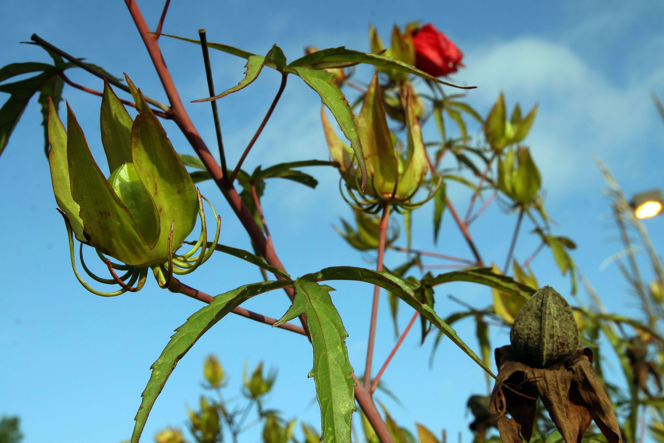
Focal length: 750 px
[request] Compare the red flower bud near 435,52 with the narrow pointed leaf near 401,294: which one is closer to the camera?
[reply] the narrow pointed leaf
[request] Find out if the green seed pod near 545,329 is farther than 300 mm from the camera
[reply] no
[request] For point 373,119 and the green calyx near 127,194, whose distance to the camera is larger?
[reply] point 373,119
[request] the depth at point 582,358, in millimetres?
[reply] 217 mm
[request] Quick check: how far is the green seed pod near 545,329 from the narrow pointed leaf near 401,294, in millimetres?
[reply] 43 mm
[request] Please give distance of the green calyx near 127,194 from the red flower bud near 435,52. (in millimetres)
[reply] 307 mm
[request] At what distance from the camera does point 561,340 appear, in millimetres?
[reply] 211 mm
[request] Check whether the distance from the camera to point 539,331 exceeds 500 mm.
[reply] no
